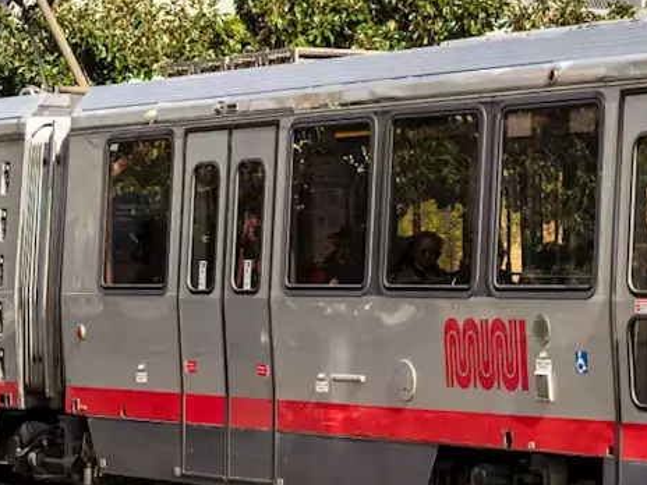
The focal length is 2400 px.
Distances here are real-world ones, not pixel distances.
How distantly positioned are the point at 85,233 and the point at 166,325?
145 cm

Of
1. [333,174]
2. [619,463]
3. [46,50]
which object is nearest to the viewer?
[619,463]

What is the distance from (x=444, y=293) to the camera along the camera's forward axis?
14781 mm

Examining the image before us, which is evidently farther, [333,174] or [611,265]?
[333,174]

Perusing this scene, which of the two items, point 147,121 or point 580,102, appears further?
point 147,121

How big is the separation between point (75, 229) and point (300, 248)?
121 inches

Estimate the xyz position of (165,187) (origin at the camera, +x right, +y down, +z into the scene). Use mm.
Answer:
(-1153, -403, 17592)

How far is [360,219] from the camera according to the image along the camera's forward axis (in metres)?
15.6

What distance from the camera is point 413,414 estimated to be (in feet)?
49.4

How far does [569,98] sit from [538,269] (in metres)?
1.03

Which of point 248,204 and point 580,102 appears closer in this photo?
point 580,102

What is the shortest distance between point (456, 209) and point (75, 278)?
4.77 m

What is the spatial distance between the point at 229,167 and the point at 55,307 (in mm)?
2910

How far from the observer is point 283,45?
2854 centimetres

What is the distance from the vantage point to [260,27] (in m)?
29.0

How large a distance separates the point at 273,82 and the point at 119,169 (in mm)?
1958

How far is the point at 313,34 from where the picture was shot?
1108 inches

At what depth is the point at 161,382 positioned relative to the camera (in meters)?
17.5

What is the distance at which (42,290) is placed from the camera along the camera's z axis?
19.3 m

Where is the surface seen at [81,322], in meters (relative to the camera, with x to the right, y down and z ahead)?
(-1.85, 0.61, 18.51)

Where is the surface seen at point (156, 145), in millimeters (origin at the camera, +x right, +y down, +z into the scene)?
(-1225, -715, 17742)

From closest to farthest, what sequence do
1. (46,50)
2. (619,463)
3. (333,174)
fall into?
(619,463) → (333,174) → (46,50)

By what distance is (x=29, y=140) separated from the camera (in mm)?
19448
